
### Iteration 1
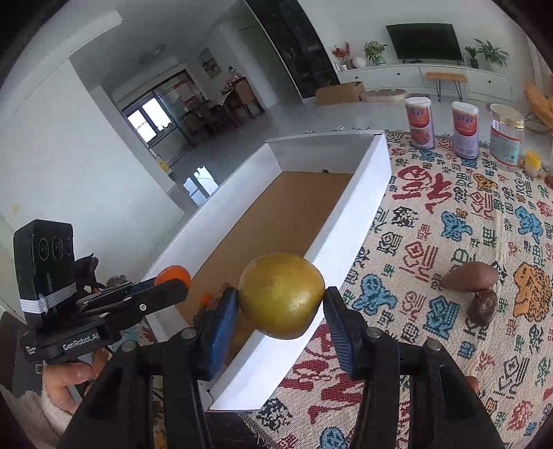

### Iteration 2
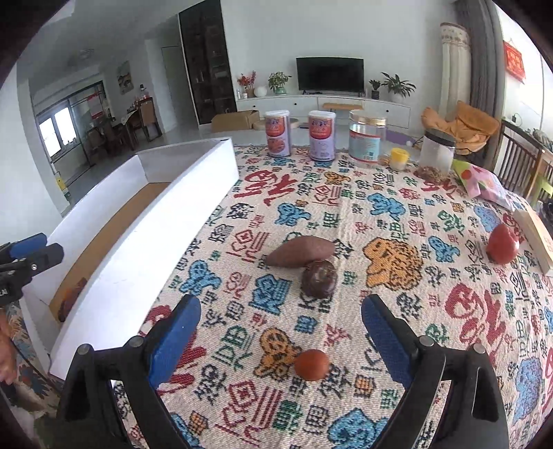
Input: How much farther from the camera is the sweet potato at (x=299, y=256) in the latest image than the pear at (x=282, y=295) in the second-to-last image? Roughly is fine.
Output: 0.15 m
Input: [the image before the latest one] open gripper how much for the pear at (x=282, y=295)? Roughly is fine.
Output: 0.05 m
